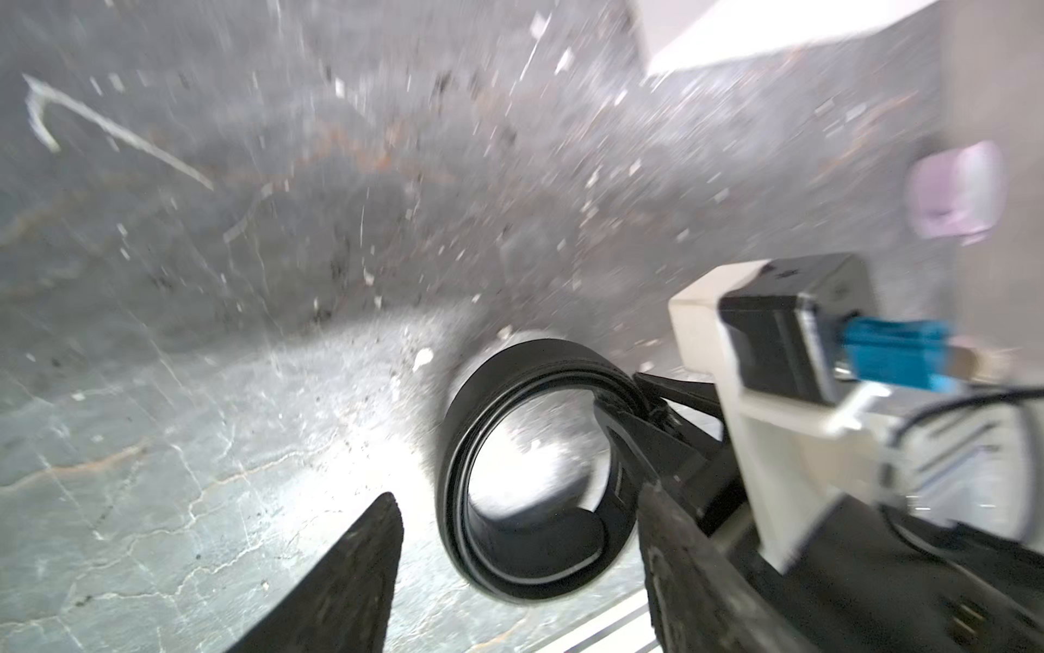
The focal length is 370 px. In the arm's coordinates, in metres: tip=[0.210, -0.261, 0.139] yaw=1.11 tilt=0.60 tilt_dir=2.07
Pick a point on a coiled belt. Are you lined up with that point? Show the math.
Coiled belt: pixel (452, 469)
Spot straight below the gripper: (460, 437)
Gap right in the image ≈ -0.003 m
Gap up in the image ≈ -0.014 m
Image right, in the arm's axes = (cos(yaw), sin(yaw)) = (cos(1.11), sin(1.11)) = (0.445, 0.896)
Image up, in the arm's axes = (-sin(yaw), cos(yaw)) = (-0.896, 0.445)
Move = gap right × image right + gap up × image up = -0.003 × (0.445, 0.896) + (-0.014) × (-0.896, 0.445) = (0.011, -0.009) m
New position = tip + move = (0.210, -0.261) + (0.011, -0.009) = (0.221, -0.270) m
Distance to move = √(0.011² + (-0.009)²) = 0.014 m
Lined up (within 0.02 m)? 0.014 < 0.02, so yes
